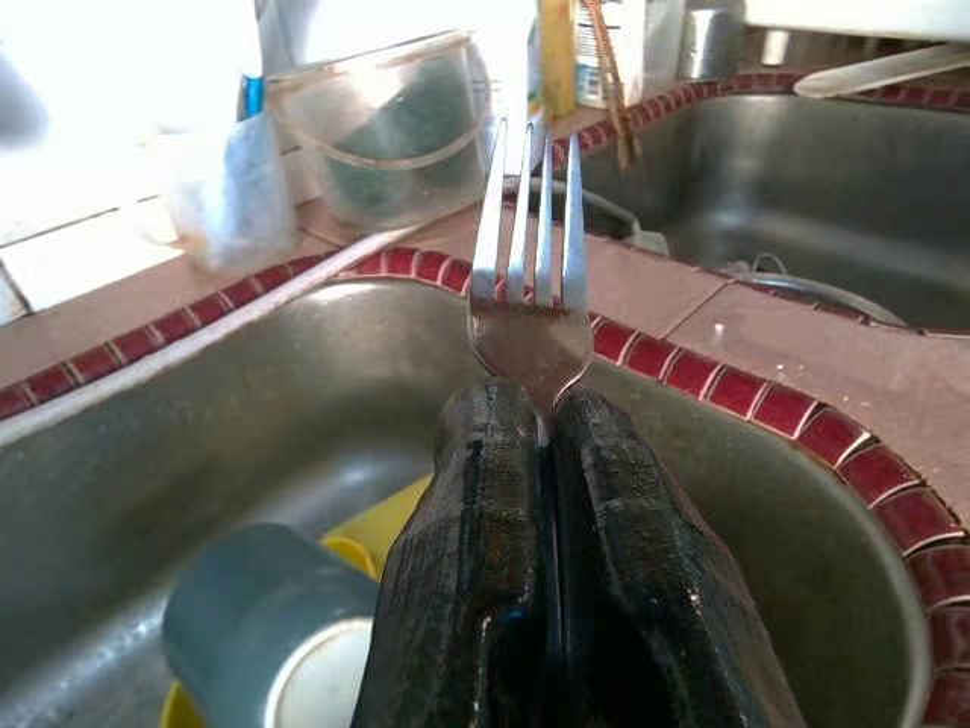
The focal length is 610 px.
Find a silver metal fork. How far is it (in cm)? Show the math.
Location: (534, 342)
Opposite edges: (473, 270), (585, 270)
Apparent size = 585 - 473 = 112 px
Actual size: about 2.3 cm
Distance = focal length * actual size / apparent size = 610 * 2.3 / 112 = 12.5 cm
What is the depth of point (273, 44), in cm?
37.2
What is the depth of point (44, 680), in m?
0.301
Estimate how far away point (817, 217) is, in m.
0.637
